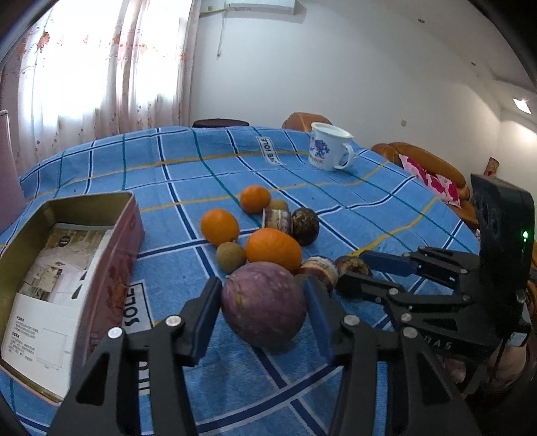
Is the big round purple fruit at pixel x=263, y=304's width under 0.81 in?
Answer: No.
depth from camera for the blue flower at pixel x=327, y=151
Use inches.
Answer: The blue flower at pixel x=327, y=151 lies at roughly 16.4 in from the camera.
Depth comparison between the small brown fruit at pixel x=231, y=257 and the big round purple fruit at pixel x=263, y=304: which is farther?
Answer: Comparing how far the small brown fruit at pixel x=231, y=257 and the big round purple fruit at pixel x=263, y=304 are from the camera, the farther is the small brown fruit.
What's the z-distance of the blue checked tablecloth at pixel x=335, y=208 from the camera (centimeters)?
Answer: The camera sees the blue checked tablecloth at pixel x=335, y=208 at a depth of 28.3 cm.
